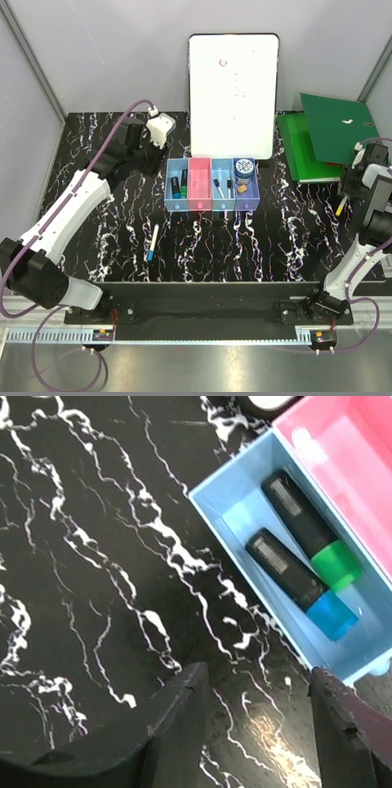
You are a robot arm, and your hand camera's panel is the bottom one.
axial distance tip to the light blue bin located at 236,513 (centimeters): 22.3
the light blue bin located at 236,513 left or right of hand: left
